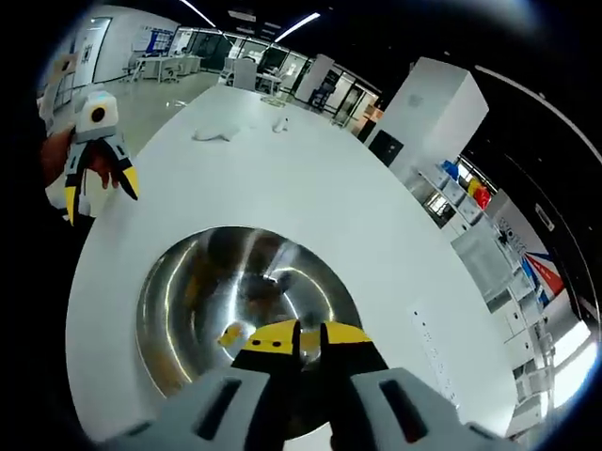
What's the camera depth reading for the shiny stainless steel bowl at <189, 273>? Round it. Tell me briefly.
15 cm or so.

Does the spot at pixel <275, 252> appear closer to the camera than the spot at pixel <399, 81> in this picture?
Yes

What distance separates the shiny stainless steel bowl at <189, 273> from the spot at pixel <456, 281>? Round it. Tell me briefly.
Somewhere around 76 cm.

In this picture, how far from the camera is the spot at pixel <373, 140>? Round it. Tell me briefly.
Around 270 cm.

